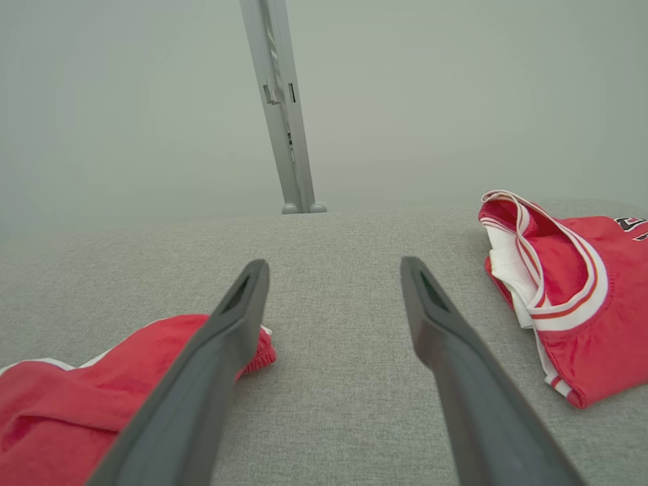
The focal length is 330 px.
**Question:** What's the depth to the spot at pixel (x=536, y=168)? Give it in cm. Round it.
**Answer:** Around 67cm.

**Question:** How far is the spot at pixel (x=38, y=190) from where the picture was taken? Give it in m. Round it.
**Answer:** About 0.87m.

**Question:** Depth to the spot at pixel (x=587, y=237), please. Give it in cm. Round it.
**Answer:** I'd say 29cm.

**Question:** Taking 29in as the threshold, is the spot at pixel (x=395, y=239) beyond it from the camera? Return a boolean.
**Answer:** false

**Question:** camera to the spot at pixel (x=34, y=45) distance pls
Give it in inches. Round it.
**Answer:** That's 26in.

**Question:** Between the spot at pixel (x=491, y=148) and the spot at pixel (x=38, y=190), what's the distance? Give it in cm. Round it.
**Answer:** Straight line: 112cm.

